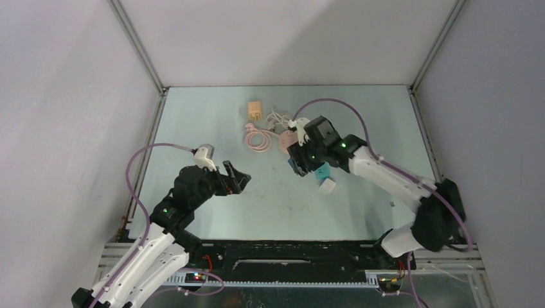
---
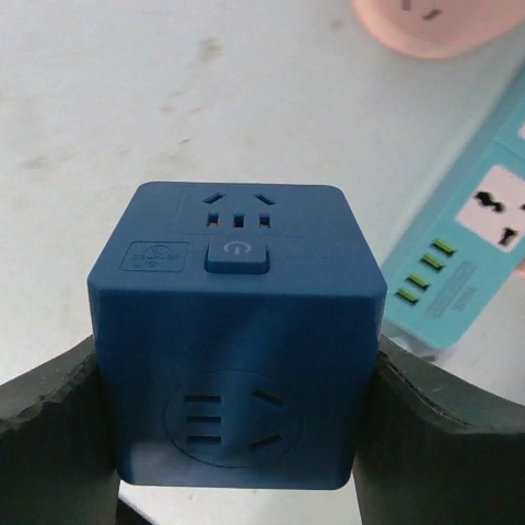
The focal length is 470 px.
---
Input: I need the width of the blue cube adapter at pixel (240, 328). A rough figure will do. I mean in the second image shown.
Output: About 0.06 metres
